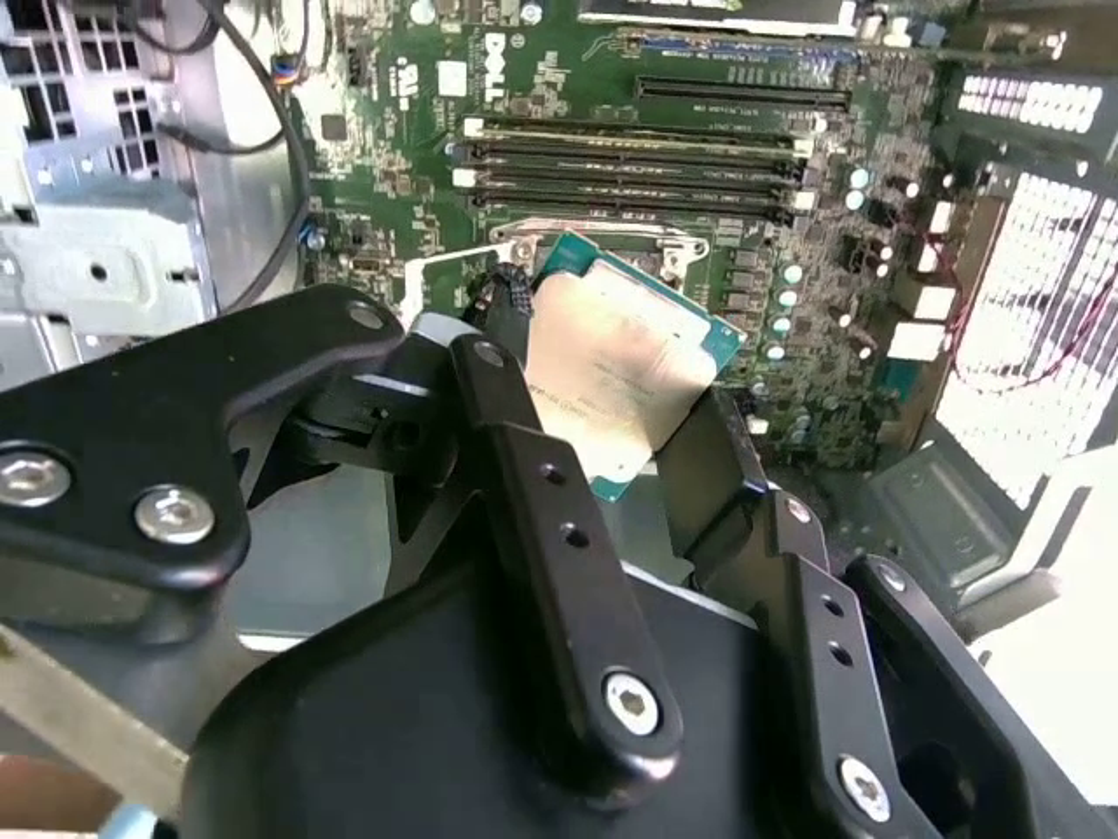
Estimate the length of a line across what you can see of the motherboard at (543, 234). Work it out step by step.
Actual size ≈ 27.7 cm
Endpoints: (313, 234), (904, 234)
Apparent size = 904 - 313 = 591 px
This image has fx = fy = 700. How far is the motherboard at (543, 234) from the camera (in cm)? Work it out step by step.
Depth = focal length × actual size / apparent size = 700 × 27.7 / 591 = 32.8 cm
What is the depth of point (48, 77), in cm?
24.8
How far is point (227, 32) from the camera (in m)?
0.274
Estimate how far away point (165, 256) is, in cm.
25.1
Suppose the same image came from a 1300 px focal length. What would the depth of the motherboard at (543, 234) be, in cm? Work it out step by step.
Depth = focal length × actual size / apparent size = 1300 × 27.7 / 591 = 60.9 cm
